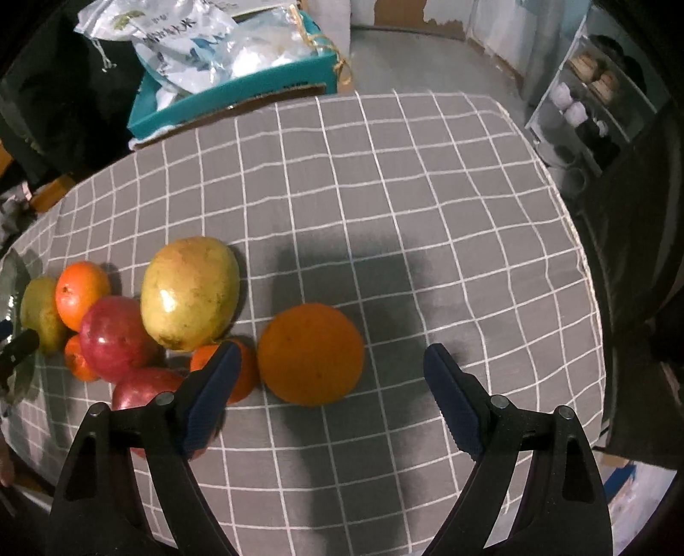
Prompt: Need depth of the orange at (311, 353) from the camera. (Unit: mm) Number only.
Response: 130

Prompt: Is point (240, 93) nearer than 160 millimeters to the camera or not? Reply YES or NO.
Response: NO

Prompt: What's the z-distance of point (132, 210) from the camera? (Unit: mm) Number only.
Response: 213

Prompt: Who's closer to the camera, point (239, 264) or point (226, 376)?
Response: point (226, 376)

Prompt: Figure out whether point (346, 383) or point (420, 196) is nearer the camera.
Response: point (346, 383)

